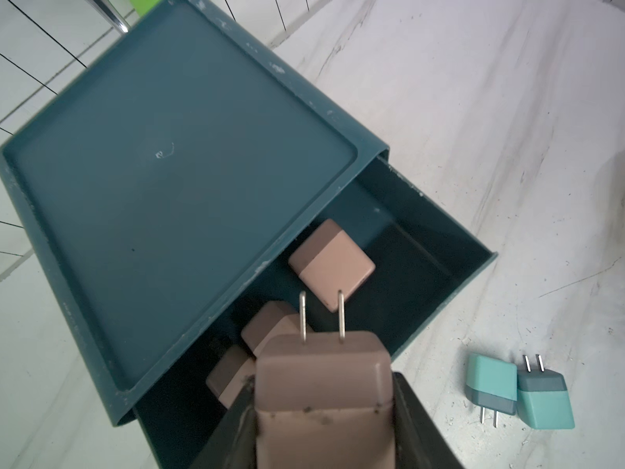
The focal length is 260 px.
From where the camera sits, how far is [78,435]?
1.165ft

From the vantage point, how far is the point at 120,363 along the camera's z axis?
0.131m

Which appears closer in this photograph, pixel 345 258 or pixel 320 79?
pixel 345 258

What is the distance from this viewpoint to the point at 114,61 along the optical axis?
18.4 centimetres

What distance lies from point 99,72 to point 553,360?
473 millimetres

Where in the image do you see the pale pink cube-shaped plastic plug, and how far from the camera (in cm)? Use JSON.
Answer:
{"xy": [324, 389], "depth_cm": 7.4}

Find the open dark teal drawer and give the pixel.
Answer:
(440, 292)

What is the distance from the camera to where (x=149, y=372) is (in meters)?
0.125

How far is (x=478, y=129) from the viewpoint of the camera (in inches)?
13.62

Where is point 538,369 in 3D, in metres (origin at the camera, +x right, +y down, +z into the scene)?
(0.242, 0.136, 0.273)

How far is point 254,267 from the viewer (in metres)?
0.129

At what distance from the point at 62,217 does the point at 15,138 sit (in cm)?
7.6

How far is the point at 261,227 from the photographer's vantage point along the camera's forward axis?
0.442 feet

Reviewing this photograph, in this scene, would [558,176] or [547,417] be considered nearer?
[547,417]

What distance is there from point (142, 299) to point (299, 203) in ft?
0.306

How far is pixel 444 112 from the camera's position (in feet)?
1.182

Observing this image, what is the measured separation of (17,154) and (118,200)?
9.2 cm

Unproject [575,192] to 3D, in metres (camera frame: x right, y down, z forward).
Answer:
(0.316, -0.047, 0.306)

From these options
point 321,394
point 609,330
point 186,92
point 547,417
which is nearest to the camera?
point 321,394
